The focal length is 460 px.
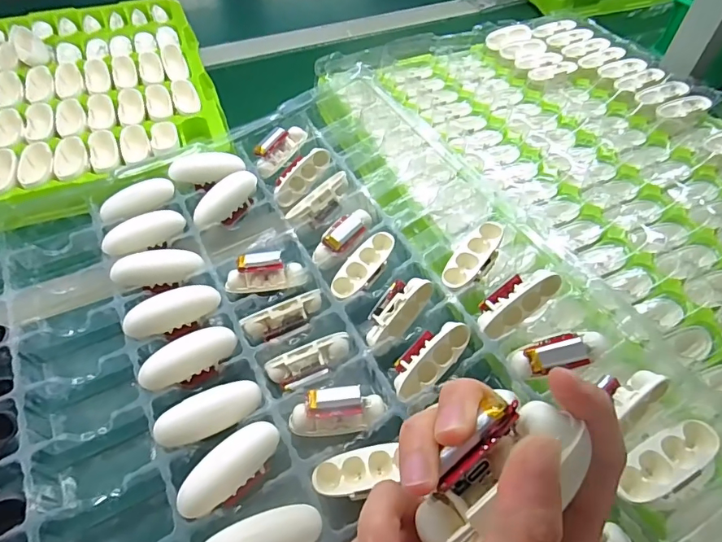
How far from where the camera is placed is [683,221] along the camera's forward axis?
428mm

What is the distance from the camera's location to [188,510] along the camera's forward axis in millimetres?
257

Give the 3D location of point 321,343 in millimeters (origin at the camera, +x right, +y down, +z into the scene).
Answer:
(-28, 50, 320)

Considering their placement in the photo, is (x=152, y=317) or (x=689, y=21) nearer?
(x=152, y=317)

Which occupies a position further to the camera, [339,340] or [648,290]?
[648,290]

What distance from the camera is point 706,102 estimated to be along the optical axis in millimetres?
508

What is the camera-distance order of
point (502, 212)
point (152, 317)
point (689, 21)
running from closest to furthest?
point (152, 317)
point (502, 212)
point (689, 21)

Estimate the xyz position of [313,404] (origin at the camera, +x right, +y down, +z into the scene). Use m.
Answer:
(-0.030, 0.086, 0.293)

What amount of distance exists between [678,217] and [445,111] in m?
0.26

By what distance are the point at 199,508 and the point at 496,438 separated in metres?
0.20

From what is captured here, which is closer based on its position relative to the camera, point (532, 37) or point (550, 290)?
point (550, 290)

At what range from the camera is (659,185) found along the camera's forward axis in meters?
0.45

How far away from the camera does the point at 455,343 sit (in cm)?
31.3

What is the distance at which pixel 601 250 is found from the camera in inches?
15.75

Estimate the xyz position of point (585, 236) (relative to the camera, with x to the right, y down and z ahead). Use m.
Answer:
(0.202, -0.031, 0.412)

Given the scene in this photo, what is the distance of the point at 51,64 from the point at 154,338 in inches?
17.51

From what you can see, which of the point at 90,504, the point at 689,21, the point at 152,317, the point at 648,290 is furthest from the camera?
the point at 689,21

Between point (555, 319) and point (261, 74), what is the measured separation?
1.739 ft

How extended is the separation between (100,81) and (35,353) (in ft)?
1.25

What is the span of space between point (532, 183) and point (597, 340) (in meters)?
0.21

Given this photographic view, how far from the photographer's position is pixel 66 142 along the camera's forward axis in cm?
47.9

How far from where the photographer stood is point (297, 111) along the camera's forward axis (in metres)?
0.46

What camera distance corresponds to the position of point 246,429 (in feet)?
0.93
